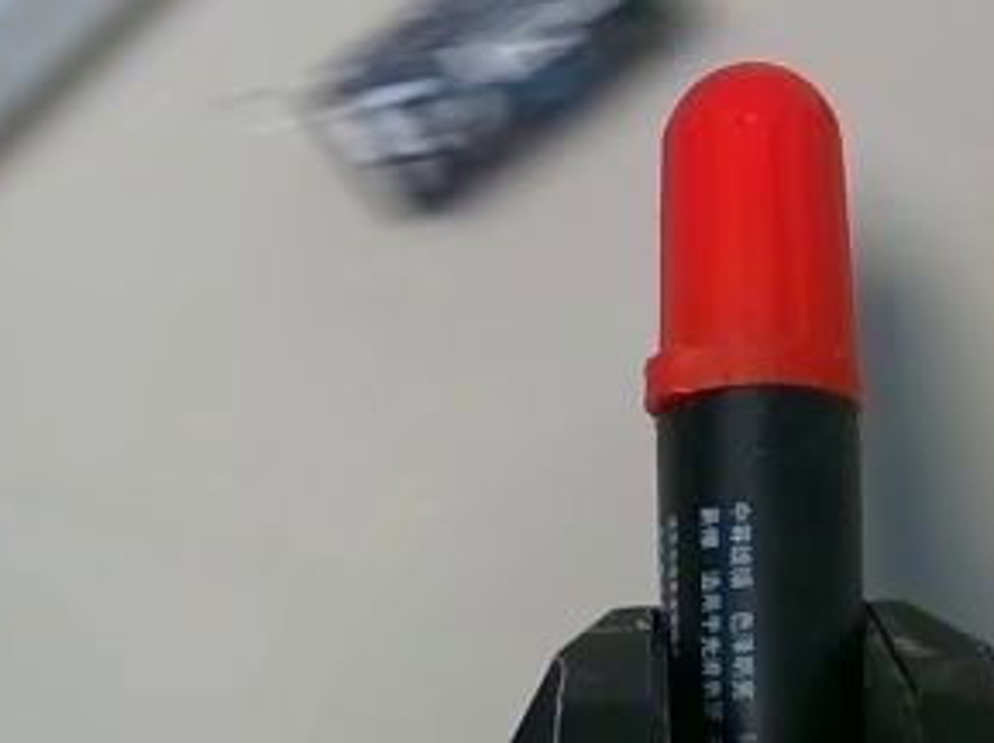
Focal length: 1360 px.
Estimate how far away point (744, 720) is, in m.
0.106
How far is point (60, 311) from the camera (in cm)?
17.3
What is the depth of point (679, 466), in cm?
11.1
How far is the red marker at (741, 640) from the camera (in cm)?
10.7
